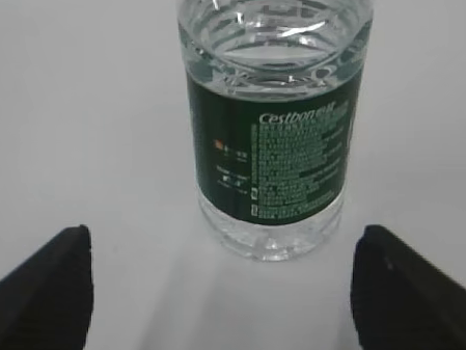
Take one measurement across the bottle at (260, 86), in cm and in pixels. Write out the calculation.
Actual size ≈ 5.5 cm
Edges: (188, 86), (359, 86)
Size in pixels = 359 - 188 = 171 px
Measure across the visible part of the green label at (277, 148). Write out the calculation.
Actual size ≈ 5.4 cm
Edges: (195, 151), (349, 147)
Size in pixels = √((349 - 195)² + (151 - 147)²) = 154 px
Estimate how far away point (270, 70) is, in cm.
14.5
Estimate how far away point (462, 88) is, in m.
0.278
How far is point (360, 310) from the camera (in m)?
0.115
